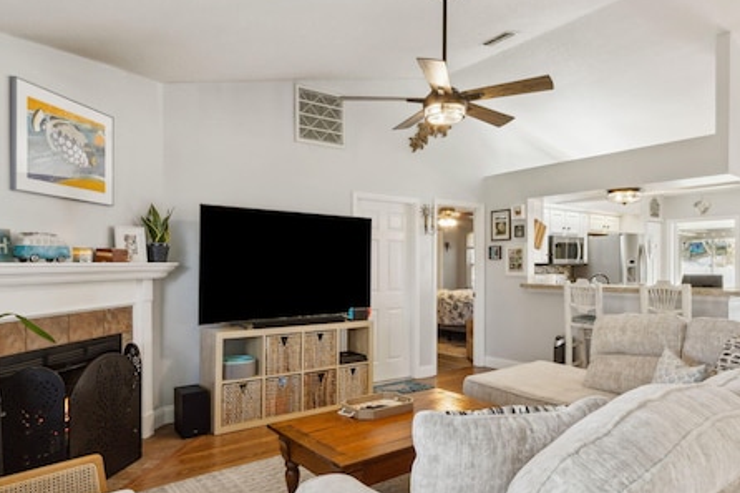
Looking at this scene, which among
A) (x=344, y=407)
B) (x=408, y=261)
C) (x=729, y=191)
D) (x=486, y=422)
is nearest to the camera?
(x=486, y=422)

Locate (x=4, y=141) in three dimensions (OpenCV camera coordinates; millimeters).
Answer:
(-1922, -542, 2848)

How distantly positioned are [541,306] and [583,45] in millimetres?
2663

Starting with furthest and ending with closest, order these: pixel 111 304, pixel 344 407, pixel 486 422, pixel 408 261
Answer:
pixel 408 261 → pixel 111 304 → pixel 344 407 → pixel 486 422

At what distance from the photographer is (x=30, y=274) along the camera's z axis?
274cm

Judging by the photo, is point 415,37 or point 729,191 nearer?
point 415,37

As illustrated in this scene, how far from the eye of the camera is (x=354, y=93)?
517 cm

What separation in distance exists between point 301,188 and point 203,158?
2.95 ft

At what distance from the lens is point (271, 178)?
4615 mm

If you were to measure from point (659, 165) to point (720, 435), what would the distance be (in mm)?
3829

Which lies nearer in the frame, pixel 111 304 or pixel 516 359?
pixel 111 304

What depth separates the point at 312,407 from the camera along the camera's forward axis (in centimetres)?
427

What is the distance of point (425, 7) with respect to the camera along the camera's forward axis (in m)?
3.03

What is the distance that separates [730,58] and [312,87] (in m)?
3.38

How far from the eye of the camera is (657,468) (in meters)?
0.81

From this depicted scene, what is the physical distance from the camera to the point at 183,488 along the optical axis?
2854 mm

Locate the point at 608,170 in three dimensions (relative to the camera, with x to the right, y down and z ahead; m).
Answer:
(2.25, -0.71, 4.74)

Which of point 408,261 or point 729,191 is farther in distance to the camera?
point 729,191

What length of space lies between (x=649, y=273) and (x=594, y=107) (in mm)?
3620

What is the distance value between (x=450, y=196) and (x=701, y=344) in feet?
11.2

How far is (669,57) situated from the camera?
4180mm

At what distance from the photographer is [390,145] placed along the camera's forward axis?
5401 millimetres

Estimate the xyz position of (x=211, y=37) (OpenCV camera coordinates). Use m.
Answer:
(-0.93, -1.23, 3.16)
